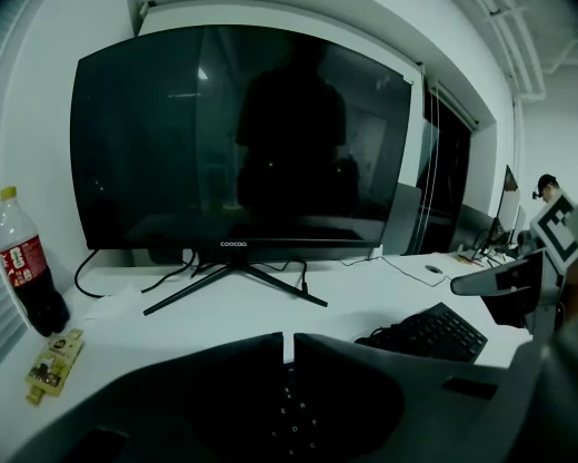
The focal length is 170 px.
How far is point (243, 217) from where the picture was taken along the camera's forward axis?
0.872ft

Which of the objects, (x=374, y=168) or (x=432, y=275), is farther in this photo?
(x=432, y=275)

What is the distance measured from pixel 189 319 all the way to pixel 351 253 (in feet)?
1.462

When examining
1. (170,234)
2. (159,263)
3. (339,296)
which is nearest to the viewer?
(170,234)

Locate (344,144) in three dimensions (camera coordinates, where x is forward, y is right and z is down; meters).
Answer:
(0.253, 0.088, -0.143)

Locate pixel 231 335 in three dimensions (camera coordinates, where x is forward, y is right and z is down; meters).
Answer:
(0.213, -0.085, 0.152)

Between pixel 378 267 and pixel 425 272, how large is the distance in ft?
0.574

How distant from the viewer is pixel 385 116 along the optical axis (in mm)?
246

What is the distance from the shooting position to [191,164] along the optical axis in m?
0.220

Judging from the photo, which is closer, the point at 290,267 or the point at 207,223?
the point at 207,223

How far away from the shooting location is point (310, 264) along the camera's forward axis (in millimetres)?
454

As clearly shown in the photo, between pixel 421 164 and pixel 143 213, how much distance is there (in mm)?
1321

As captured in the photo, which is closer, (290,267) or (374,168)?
(374,168)

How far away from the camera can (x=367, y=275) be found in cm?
41.2

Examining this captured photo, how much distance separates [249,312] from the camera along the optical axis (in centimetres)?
26.4

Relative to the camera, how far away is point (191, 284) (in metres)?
0.291

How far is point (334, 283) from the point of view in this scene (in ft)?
1.213

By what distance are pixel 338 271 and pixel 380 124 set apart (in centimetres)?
34.6

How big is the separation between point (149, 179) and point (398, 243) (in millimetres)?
674

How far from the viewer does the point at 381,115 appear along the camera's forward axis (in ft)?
0.802

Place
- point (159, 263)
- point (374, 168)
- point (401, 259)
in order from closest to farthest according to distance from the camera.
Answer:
point (374, 168), point (159, 263), point (401, 259)

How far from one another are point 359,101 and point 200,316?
1.441 feet

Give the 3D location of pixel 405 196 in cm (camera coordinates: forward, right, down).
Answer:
(46.3, 36.1, -11.6)
